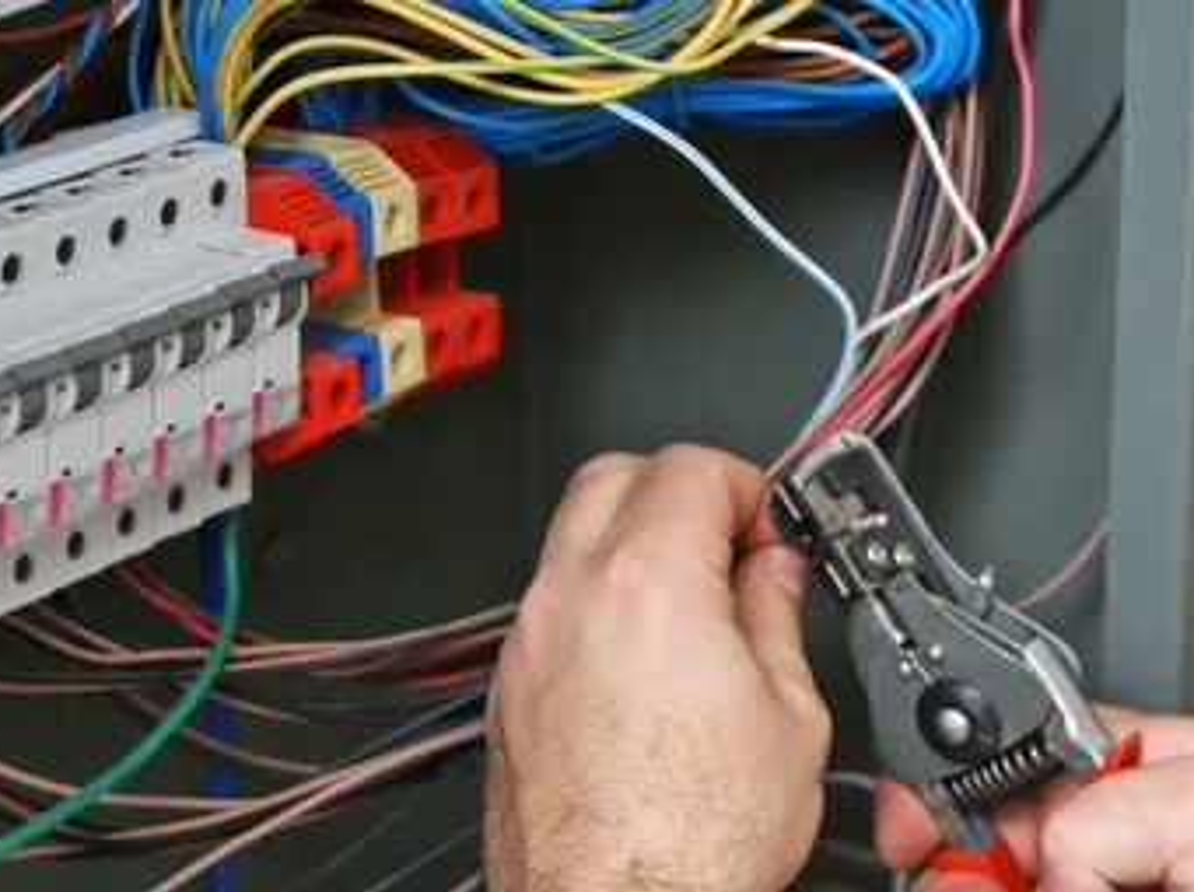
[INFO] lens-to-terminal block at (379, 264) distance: 996 mm
